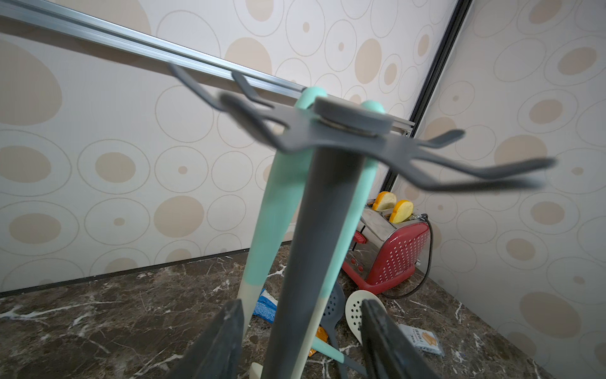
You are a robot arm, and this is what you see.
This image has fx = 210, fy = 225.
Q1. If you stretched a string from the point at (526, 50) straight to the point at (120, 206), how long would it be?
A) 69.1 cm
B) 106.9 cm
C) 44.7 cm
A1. B) 106.9 cm

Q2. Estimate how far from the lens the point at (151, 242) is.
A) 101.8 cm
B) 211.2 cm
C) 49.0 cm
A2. C) 49.0 cm

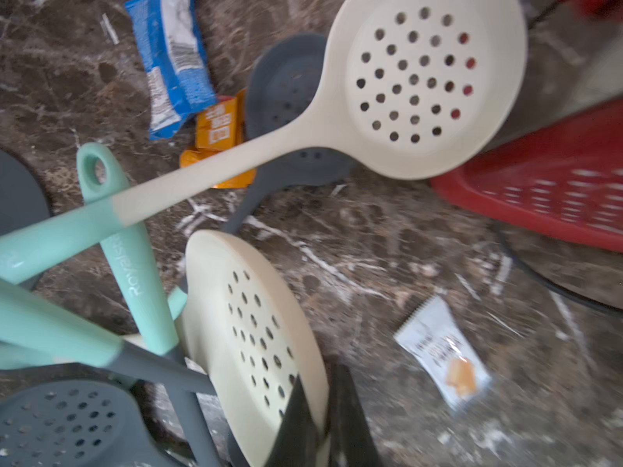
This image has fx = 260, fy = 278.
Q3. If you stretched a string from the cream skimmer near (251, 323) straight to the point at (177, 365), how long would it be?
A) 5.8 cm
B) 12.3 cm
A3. A) 5.8 cm

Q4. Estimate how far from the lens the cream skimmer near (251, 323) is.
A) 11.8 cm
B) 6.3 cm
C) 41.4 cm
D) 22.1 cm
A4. A) 11.8 cm

